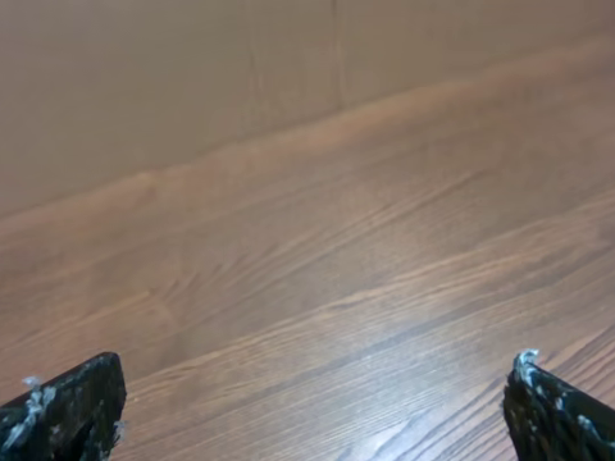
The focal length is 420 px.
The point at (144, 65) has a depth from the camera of 616 millimeters.
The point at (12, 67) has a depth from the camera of 563 millimeters.
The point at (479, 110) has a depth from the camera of 743 millimeters.
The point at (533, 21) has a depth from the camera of 799 millimeters.
